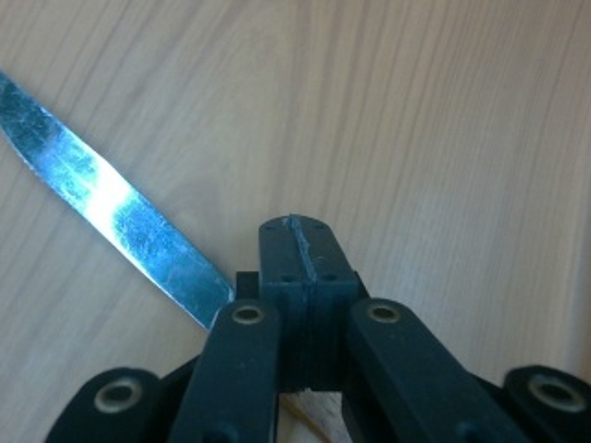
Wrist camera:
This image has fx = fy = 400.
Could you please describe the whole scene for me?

The view looks onto a pale surface with a wood grain pattern. A shiny, flat metal strip that looks like a knife blade comes in from the left and runs diagonally towards the middle, where the gripper hides part of it. The gripper's black jaws are at the bottom, with their tips together.

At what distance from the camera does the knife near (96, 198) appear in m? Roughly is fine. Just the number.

0.11

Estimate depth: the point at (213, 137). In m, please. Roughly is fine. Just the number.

0.12

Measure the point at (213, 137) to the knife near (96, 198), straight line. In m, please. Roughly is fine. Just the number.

0.04

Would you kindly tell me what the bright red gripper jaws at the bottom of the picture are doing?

The gripper jaws are actually black rather than bright red, and their tips appear to be closed together.

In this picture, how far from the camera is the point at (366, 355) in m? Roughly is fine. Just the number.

0.06

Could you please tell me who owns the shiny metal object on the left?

I'm sorry, but the photo can't show who owns it.

